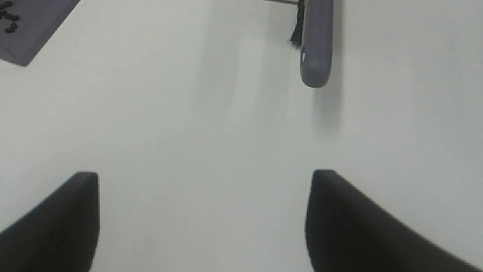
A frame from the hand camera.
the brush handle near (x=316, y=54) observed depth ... 40 cm
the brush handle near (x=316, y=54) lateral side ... Right
